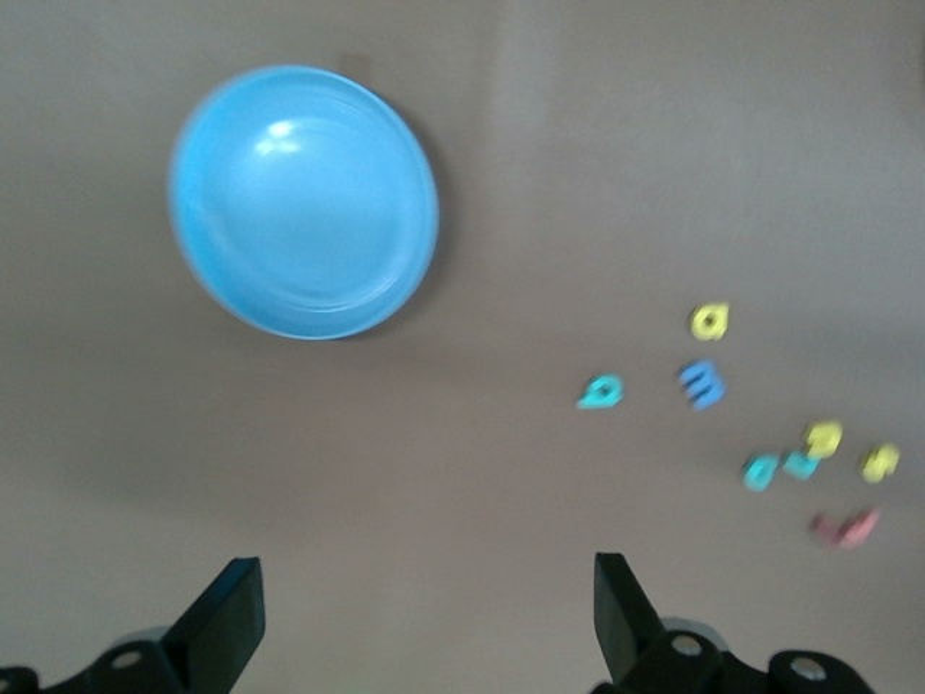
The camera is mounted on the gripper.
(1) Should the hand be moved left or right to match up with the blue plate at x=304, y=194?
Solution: left
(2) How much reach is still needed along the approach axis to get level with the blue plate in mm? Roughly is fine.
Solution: 282 millimeters
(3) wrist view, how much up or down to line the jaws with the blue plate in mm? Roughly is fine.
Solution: up by 161 millimeters
